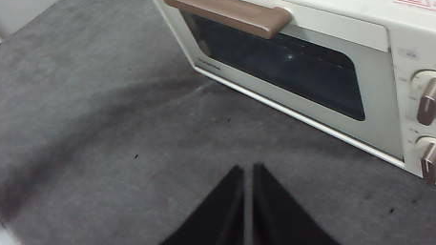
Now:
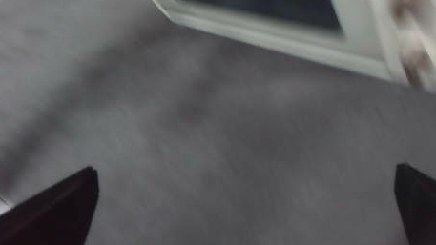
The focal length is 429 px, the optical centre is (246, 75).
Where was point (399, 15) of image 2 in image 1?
[424, 115]
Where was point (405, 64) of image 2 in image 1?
[423, 159]
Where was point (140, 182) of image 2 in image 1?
[142, 230]
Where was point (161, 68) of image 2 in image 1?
[180, 116]
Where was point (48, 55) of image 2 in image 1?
[72, 86]
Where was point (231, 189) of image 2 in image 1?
out of view
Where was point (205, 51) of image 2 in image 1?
[225, 108]
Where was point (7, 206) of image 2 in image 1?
[6, 233]
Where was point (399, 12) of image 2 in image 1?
[424, 112]
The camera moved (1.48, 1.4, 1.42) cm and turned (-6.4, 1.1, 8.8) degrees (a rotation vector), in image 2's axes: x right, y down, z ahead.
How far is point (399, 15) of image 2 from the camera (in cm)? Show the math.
Same point in image 1: (424, 115)
Lens distortion: small
With the camera's turn undone = (424, 115) rotated by (6.4, -1.1, -8.8) degrees = (415, 40)
Parallax in y = 40 - 15 = 25 px
Pixels from centre = 40 - 75 = -35 px
Depth = (focal length * move down - pixels from centre * move ahead) / parallax = (429 * 1.4 - (-35) * 1.42) / 25 = (600.6 - (-49.7)) / 25 = 650.3 / 25 = 26.0 cm
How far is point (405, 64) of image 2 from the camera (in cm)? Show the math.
Same point in image 1: (423, 159)
Lens distortion: small
With the camera's turn undone = (423, 159) rotated by (6.4, -1.1, -8.8) degrees = (418, 83)
Parallax in y = 83 - 64 = 19 px
Pixels from centre = 83 - 75 = 8 px
Depth = (focal length * move down - pixels from centre * move ahead) / parallax = (429 * 1.4 - 8 * 1.42) / 19 = (600.6 - 11.36) / 19 = 589.24 / 19 = 31.0 cm
